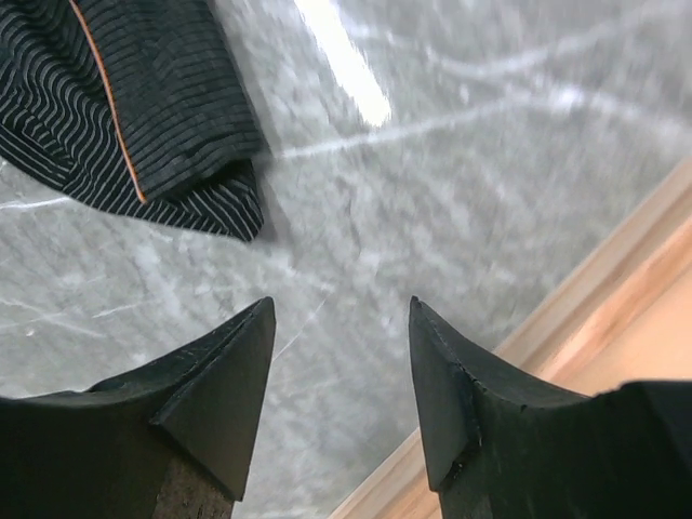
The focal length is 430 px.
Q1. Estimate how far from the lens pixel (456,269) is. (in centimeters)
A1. 24.8 centimeters

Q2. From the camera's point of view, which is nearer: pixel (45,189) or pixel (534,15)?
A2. Pixel (534,15)

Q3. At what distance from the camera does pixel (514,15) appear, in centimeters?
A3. 22.8 centimeters

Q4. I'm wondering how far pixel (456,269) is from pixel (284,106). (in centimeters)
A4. 13.8 centimeters

